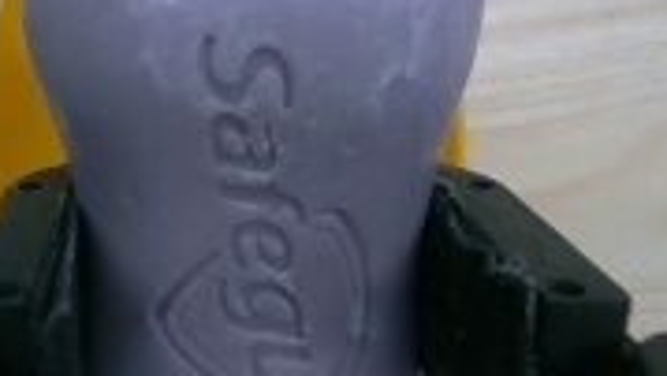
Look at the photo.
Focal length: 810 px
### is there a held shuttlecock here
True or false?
false

### I need to know if the soap at (251, 225) is closer than 20 cm to the camera. True or false?
true

### What depth does the camera see the spot at (9, 113) at?
10.4 cm

